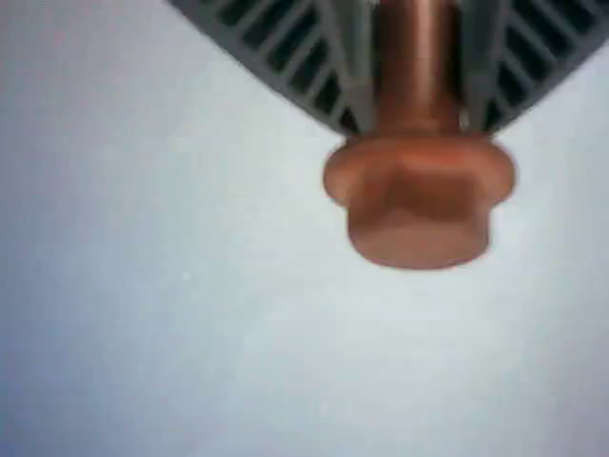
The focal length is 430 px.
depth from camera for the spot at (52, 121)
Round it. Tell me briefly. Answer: The camera is separated from the spot at (52, 121) by 7 inches.
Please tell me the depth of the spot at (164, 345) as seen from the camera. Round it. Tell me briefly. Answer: The spot at (164, 345) is at a depth of 8 inches.
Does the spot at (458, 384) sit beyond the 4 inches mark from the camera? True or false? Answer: True
